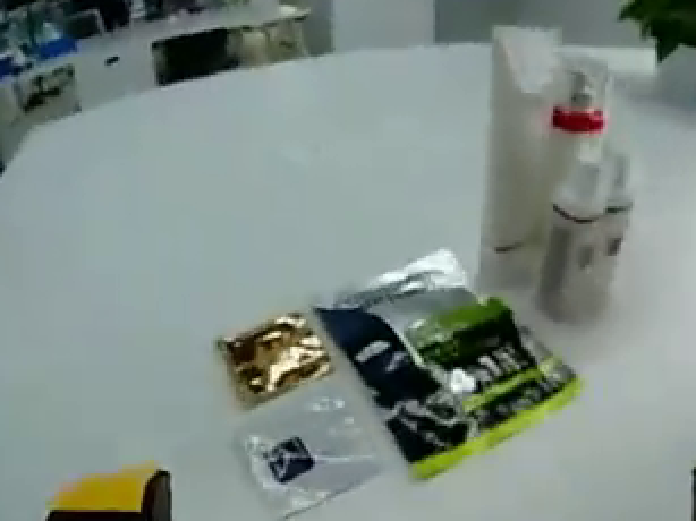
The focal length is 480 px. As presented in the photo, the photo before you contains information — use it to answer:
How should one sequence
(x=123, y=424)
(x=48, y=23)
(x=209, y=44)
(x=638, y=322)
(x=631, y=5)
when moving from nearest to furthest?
(x=123, y=424)
(x=638, y=322)
(x=631, y=5)
(x=209, y=44)
(x=48, y=23)

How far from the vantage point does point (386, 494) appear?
0.715 feet

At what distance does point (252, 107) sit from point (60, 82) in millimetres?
3733

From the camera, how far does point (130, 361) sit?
0.304m

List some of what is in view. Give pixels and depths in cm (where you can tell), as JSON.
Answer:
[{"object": "red band", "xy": [579, 121]}, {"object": "bottles", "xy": [554, 175]}, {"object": "plant", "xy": [694, 1], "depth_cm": 69.5}, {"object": "tall white tube", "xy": [520, 148], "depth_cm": 28.3}, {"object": "big white table", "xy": [214, 189], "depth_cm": 50.9}]

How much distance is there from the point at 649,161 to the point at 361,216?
0.400m

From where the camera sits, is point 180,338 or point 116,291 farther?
point 116,291

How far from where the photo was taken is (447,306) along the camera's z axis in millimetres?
324

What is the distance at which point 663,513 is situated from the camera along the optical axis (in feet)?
0.594

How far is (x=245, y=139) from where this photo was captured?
631 mm

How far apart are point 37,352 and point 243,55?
312.4 cm

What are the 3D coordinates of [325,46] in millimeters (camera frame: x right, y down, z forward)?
(-165, -1268, 2658)

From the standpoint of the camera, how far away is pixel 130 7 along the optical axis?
3.518 m

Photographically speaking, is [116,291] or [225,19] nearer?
[116,291]

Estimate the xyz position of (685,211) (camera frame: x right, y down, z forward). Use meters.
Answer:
(0.362, -0.056, 0.424)

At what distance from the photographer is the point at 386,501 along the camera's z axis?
0.215 meters

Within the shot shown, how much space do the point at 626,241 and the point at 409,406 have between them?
0.882 ft

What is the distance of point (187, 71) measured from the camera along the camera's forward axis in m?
2.882
